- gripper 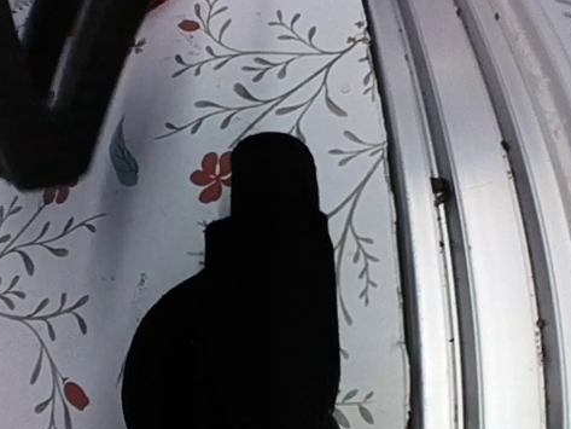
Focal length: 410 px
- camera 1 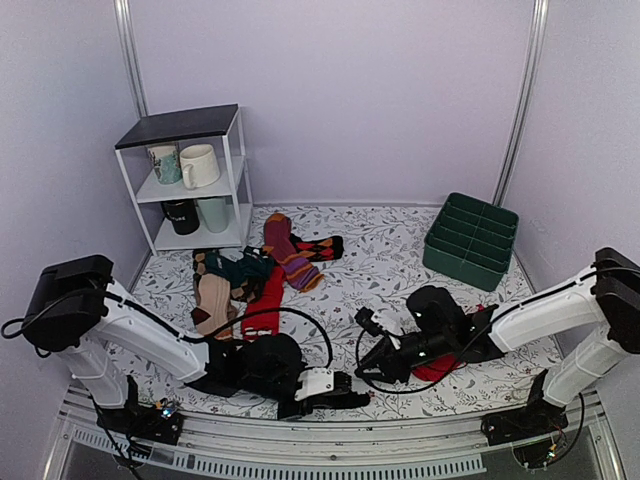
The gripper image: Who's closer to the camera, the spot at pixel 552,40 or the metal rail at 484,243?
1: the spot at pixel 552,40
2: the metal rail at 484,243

2

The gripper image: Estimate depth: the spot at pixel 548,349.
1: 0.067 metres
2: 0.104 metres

2

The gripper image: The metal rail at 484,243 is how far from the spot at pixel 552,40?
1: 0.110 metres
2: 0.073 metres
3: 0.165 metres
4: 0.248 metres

1

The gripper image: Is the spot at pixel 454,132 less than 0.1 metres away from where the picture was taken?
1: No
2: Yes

1

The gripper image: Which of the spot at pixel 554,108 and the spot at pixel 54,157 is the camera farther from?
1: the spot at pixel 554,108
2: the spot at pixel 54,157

1

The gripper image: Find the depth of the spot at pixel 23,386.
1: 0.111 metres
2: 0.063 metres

1

